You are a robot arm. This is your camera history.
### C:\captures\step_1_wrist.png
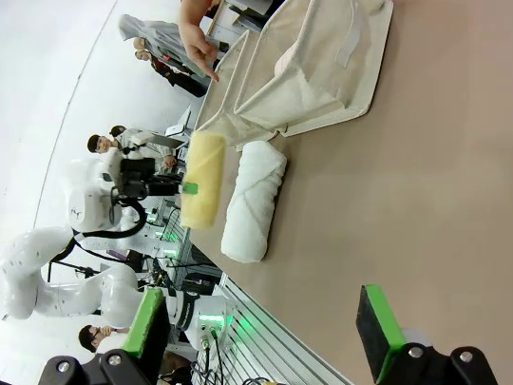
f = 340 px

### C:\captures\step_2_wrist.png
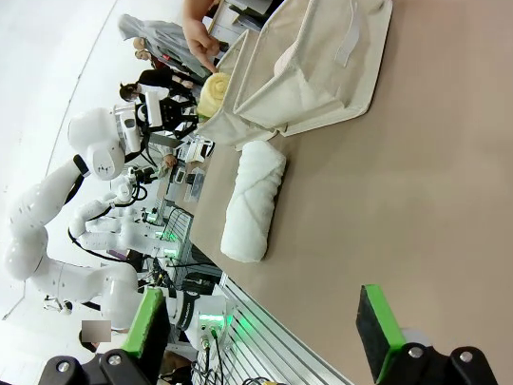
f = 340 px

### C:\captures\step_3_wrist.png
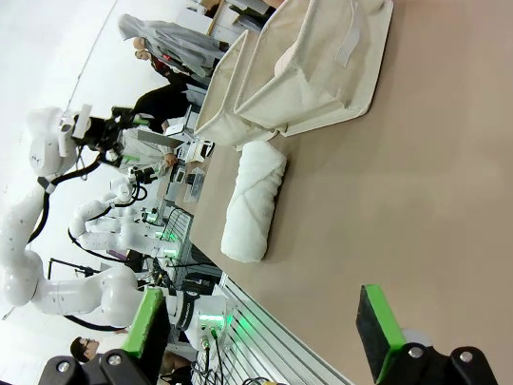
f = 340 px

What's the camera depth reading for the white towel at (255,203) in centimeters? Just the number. 59.2
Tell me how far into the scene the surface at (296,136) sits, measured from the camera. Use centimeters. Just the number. 64.6
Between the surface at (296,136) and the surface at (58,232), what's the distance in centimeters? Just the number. 468.1
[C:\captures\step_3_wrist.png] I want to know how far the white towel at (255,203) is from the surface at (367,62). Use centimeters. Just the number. 29.7
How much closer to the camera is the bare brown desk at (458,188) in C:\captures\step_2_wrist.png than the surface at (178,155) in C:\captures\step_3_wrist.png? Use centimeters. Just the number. 294.2
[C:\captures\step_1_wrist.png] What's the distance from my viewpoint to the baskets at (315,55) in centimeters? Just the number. 41.5
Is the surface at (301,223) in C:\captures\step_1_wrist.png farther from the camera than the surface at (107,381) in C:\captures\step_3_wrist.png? Yep.
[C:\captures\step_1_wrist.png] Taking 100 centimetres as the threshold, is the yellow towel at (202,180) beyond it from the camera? Nope.
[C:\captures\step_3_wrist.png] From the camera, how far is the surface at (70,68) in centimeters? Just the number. 449.6
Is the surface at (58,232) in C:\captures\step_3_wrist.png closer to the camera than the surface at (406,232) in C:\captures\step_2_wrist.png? Nope.
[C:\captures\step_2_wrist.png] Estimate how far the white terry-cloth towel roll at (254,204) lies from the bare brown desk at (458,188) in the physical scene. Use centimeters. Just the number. 36.4
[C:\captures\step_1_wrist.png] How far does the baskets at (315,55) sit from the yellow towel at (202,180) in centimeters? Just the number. 40.3
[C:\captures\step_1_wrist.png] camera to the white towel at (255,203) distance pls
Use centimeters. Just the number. 59.2
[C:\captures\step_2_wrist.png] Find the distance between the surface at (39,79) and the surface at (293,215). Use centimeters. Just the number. 530.3
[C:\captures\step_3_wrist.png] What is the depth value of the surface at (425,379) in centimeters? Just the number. 8.1
